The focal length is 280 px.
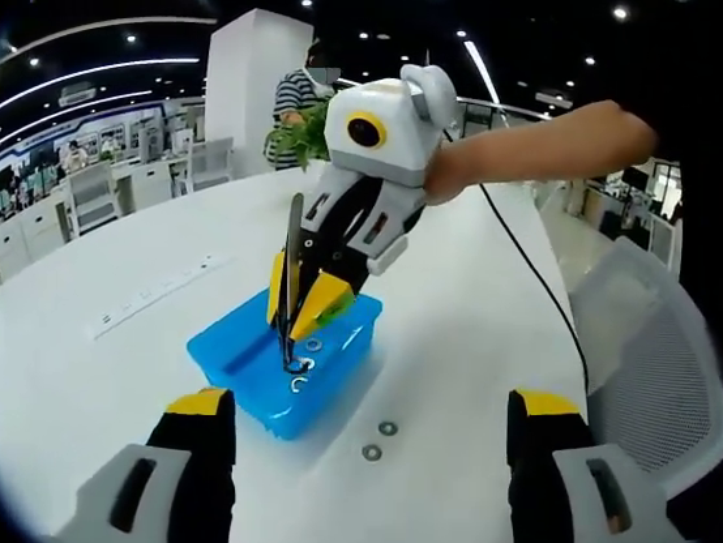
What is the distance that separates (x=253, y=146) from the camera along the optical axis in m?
2.757

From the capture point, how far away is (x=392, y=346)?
0.302 m

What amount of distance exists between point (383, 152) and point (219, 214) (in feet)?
2.105

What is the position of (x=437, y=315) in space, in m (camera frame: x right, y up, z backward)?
(0.102, -0.059, -0.357)

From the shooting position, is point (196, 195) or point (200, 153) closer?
point (196, 195)

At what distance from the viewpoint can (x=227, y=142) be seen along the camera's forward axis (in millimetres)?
2149

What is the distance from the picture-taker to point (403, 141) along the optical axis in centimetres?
15.2

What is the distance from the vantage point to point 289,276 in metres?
0.161

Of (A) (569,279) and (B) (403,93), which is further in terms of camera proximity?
(A) (569,279)

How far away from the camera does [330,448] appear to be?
0.190m

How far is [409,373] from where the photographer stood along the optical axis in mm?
267

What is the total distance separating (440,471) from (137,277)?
0.525 metres

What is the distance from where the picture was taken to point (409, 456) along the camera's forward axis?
0.611ft

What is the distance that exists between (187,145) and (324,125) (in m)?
2.827

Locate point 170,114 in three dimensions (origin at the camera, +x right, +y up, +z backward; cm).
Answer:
(-335.9, 271.8, -334.7)

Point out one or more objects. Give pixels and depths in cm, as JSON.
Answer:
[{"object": "container", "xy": [240, 393], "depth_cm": 17.4}, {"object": "tweezers", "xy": [292, 263], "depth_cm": 16.4}]

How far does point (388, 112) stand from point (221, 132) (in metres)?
3.474

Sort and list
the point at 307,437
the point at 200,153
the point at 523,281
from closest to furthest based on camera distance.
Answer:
the point at 307,437
the point at 523,281
the point at 200,153
